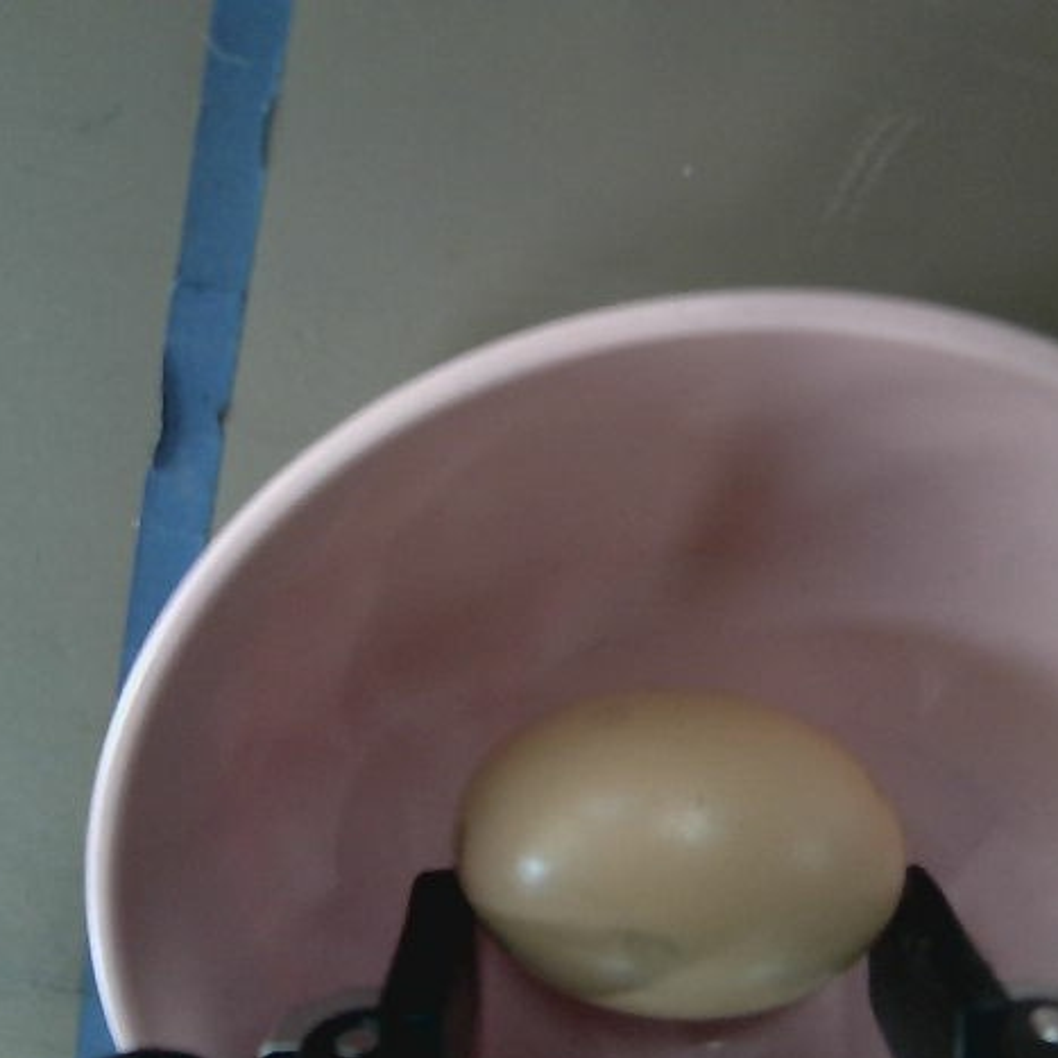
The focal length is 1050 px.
Teleop here, how wide is the egg so I can set the jaws? Use metres.
=> 0.040 m
What depth would a depth sensor at the camera report for the pink bowl? Use metres.
=> 0.126 m
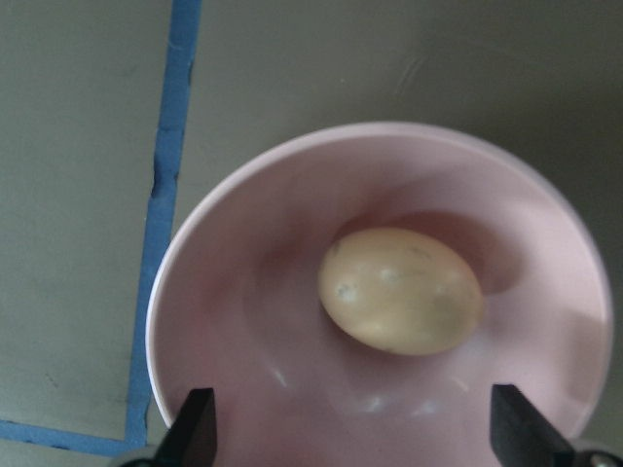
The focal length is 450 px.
What depth would a depth sensor at the camera report for the egg? Use metres.
=> 0.143 m
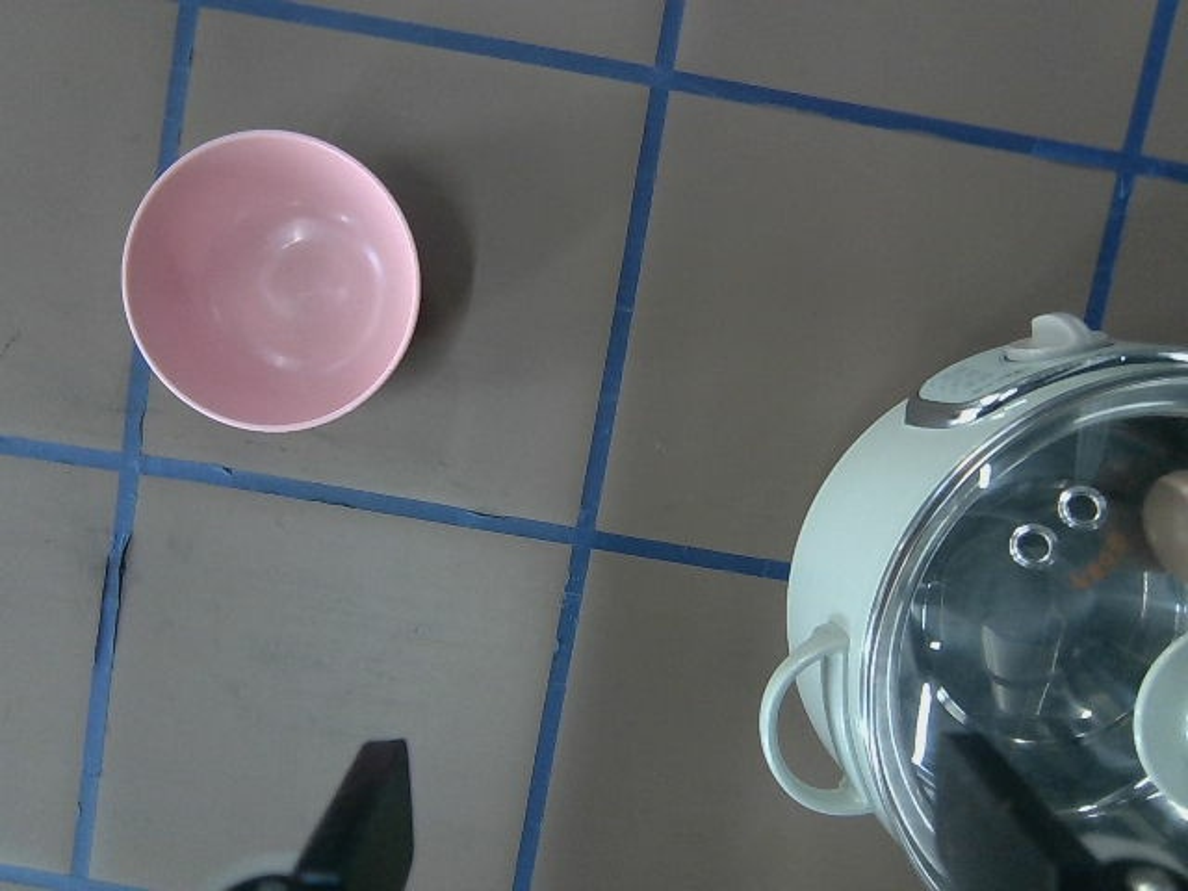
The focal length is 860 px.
What depth would a depth sensor at the camera report for the pink bowl? Use metres.
=> 0.432 m
